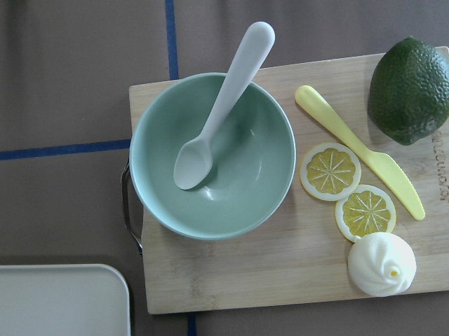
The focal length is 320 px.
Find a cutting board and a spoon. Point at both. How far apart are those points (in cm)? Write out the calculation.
Cutting board: at (280, 266), depth ~ 32.3 cm
Spoon: at (210, 154), depth ~ 28.9 cm
Offset across the image ~ 13.0 cm
Depth offset = 32.3 - 28.9 = 3.4 cm
Total distance = sqrt(offset across the image**2 + depth offset**2) = sqrt(13.0**2 + 3.4**2) = 13.4 cm
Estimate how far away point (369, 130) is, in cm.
32.5
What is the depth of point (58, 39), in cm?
36.9
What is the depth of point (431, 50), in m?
0.275
